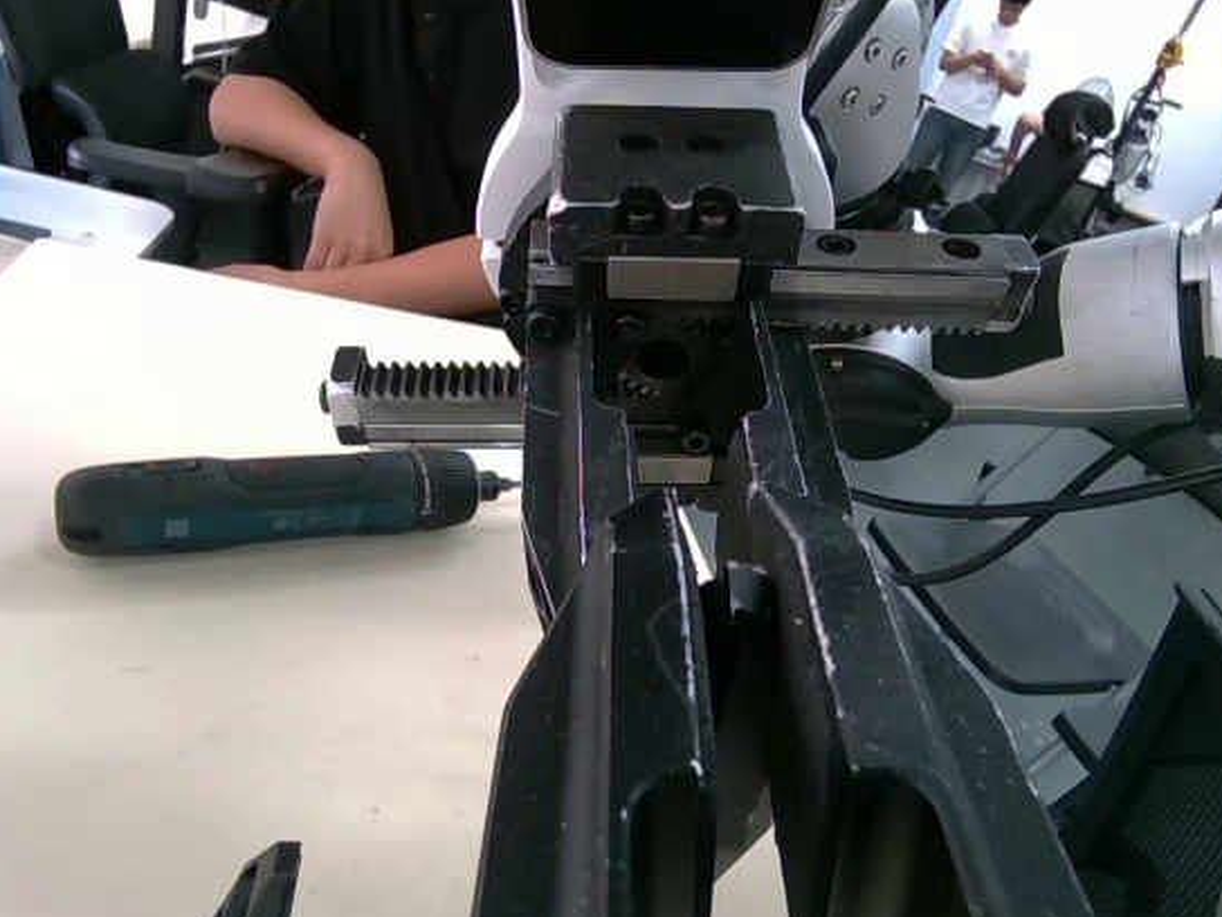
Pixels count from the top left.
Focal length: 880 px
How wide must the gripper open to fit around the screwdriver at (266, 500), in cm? 3.6 centimetres.
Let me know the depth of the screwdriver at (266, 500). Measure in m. 0.366 metres.
